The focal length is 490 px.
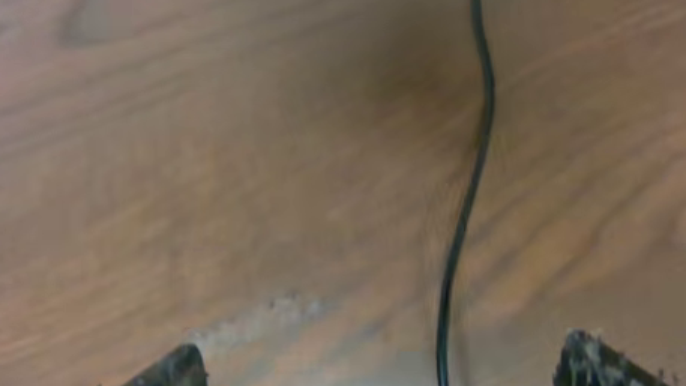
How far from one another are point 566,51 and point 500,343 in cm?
16.4

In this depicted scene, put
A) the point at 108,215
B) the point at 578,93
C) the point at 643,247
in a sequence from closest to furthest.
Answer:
the point at 643,247
the point at 578,93
the point at 108,215

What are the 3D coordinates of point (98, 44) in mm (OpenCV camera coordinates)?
(-153, -93, 317)

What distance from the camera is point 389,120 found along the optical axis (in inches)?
10.90

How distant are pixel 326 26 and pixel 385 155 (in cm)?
8.7

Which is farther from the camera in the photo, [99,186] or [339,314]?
[99,186]

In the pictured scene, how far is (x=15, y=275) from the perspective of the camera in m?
0.295

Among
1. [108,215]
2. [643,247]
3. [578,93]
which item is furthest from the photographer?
[108,215]

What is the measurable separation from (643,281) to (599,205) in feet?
0.145

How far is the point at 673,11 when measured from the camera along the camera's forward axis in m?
0.262

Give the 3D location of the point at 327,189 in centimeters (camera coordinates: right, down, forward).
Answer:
(-0.8, -0.1, 27.5)

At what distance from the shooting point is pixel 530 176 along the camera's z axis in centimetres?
25.8

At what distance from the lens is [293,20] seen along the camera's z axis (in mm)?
298

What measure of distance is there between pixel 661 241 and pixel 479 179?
0.098 metres

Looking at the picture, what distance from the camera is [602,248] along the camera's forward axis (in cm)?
24.4

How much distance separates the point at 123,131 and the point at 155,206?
0.052m

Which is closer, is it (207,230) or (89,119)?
(207,230)

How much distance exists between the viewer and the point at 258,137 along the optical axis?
28.8 cm

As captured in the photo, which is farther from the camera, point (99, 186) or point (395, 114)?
point (99, 186)

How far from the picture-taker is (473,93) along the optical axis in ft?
0.893

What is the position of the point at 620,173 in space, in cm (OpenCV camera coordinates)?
(14.8, -1.0, 25.0)

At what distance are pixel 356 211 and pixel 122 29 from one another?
0.190m

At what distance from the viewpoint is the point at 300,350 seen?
0.260 m
